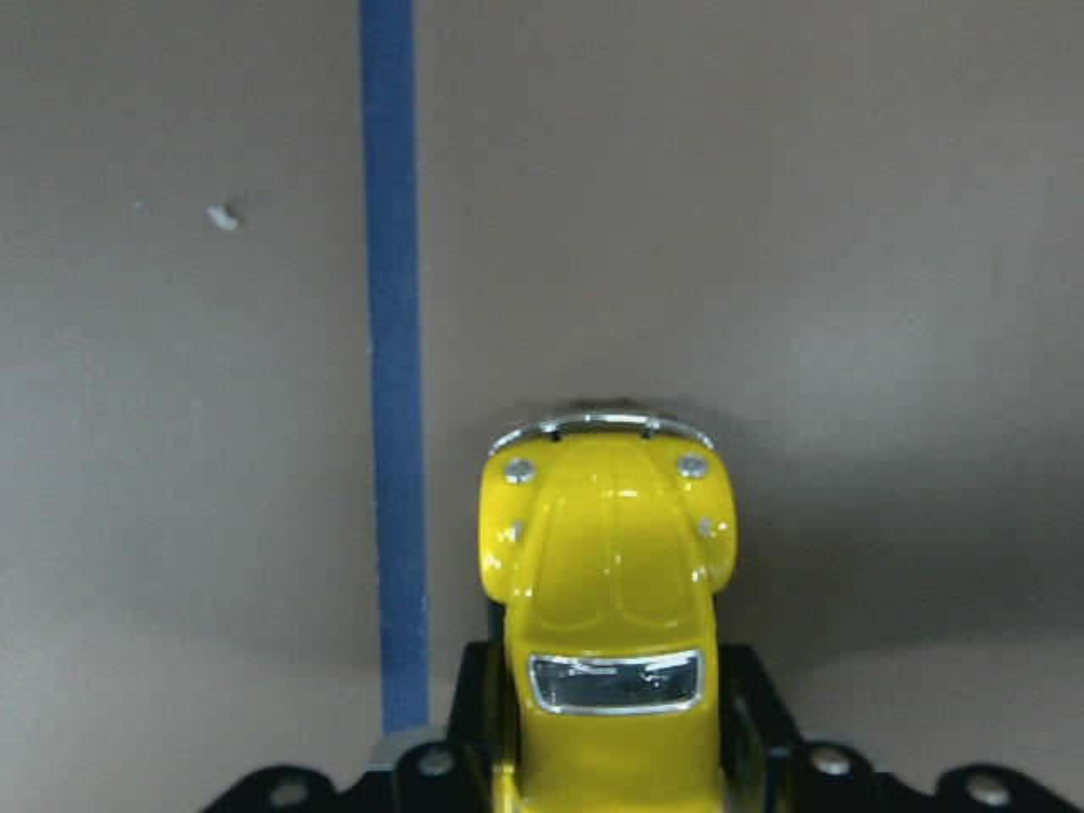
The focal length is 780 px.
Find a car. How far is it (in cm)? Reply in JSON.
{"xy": [607, 524], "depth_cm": 13.7}
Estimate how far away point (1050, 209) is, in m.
0.16
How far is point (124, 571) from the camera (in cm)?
16.4
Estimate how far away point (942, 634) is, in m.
0.17
